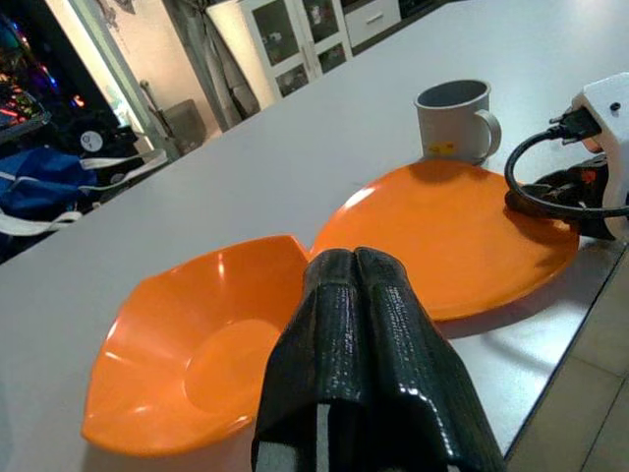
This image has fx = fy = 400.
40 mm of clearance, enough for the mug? nope
